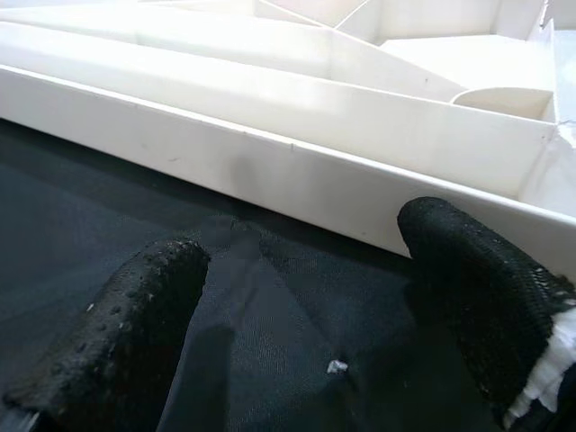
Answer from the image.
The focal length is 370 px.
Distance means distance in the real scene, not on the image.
Pixel <174, 65> is how far from pixel <176, 70>? Reply in plain English.
The estimated distance from pixel <174, 65> to pixel <176, 70> is 0.003 m.
Looking at this photo, what's the depth of pixel <523, 328>? Reply in plain English.
From where the picture was taken, pixel <523, 328> is about 0.060 m away.
From where this photo was taken, how far away is pixel <318, 224>? Reply in plain English.
The image puts pixel <318, 224> at a depth of 0.135 m.
Distance of pixel <246, 139> from the lens? Reply in plain English.
The distance between the lens and pixel <246, 139> is 0.125 m.
How far off is pixel <176, 70> from whoever took this picture? Reply in plain English.
Relative to the camera, pixel <176, 70> sits at a depth of 0.182 m.
Estimate depth: pixel <370, 368>. Reply in plain English.
The camera is separated from pixel <370, 368> by 0.117 m.
